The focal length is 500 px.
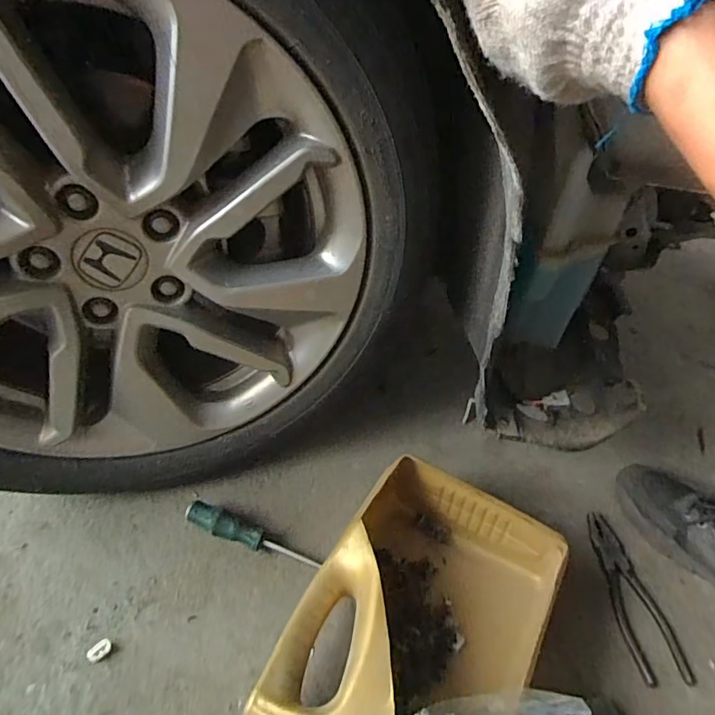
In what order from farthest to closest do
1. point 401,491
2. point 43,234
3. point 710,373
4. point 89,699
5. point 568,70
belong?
point 710,373, point 401,491, point 89,699, point 43,234, point 568,70

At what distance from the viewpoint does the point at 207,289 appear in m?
0.482

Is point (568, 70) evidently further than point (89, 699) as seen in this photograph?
No

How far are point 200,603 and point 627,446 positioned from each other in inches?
24.05

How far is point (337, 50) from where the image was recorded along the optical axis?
0.377 m

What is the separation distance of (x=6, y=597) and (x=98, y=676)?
0.141 metres

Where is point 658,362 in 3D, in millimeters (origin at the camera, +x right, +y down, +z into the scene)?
(546, 9, 913)

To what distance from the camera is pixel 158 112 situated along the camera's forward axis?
387 mm

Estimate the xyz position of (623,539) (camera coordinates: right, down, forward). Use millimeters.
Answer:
(326, 224, 618)

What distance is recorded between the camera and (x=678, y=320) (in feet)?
3.310

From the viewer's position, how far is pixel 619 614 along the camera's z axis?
55.7 cm

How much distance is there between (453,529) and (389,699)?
23.5cm

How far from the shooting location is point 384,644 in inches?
16.69

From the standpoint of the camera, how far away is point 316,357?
1.882ft

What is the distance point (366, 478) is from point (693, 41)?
556 mm

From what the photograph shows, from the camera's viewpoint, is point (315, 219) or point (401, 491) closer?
point (315, 219)

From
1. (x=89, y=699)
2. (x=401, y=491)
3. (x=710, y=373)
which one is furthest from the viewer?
(x=710, y=373)

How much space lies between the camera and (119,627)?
0.516 m

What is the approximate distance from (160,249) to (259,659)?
408 mm

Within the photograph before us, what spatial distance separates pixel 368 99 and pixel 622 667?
59.4 centimetres

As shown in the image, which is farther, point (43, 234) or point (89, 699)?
point (89, 699)

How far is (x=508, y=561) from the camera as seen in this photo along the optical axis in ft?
1.884

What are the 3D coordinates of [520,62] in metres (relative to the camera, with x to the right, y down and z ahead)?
(0.080, -0.145, 0.248)
